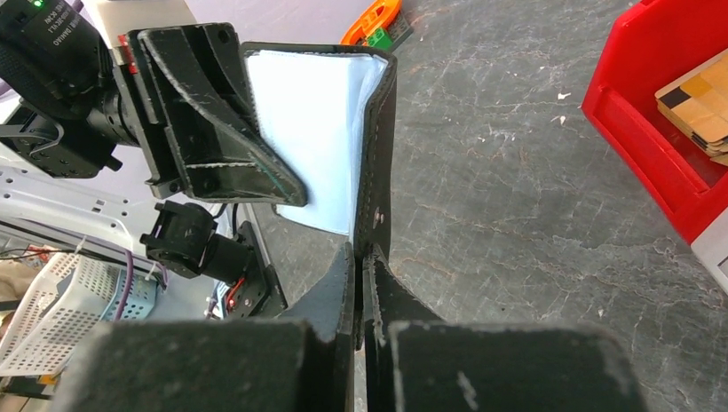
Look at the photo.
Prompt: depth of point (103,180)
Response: Point (103,180) sits about 481 mm away.

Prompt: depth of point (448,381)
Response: Point (448,381) sits about 31 mm away.

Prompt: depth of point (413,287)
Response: Point (413,287) sits about 346 mm away.

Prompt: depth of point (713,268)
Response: Point (713,268) sits about 179 mm away.

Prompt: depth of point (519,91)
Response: Point (519,91) sits about 361 mm away.

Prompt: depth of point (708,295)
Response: Point (708,295) sits about 201 mm away.

